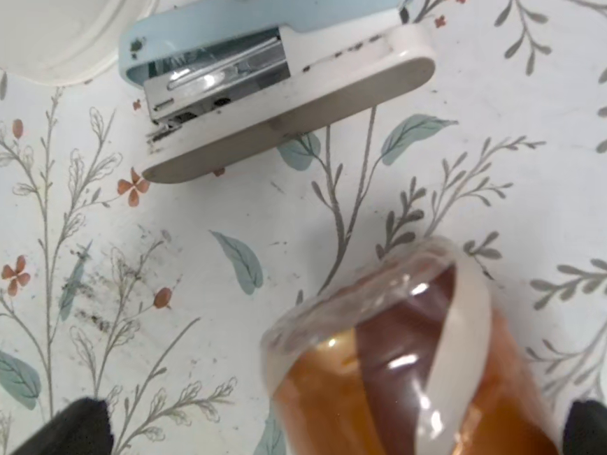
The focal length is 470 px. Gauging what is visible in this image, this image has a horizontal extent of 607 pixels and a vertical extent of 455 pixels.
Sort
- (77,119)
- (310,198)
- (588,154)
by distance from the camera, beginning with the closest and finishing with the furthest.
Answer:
(588,154), (310,198), (77,119)

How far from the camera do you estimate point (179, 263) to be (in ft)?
0.59

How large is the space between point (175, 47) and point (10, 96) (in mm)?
104

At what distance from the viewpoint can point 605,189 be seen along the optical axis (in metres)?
0.14

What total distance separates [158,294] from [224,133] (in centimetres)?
6.9

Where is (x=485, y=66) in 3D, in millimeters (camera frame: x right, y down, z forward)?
(60, -50, 147)

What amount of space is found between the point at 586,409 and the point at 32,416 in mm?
193

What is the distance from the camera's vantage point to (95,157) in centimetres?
19.5

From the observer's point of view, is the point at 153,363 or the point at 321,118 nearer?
the point at 321,118

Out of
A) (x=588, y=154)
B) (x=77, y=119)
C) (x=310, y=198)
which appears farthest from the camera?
(x=77, y=119)

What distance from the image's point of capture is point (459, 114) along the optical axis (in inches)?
5.87

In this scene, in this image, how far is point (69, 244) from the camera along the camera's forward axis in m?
0.20

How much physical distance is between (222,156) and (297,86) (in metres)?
0.04

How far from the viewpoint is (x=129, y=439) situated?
185 mm

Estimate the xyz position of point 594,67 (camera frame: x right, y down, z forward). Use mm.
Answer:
(91, -47, 136)

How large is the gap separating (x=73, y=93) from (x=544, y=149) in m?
0.18

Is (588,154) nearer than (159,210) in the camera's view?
Yes

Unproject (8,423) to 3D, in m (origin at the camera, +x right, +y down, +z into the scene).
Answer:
(-0.113, 0.069, 0.203)

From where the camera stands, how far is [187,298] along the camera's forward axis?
0.18 metres

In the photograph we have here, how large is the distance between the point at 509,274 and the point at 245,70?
103 mm

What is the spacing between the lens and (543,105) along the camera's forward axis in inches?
5.55

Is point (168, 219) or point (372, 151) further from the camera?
point (168, 219)

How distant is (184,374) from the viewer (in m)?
0.18
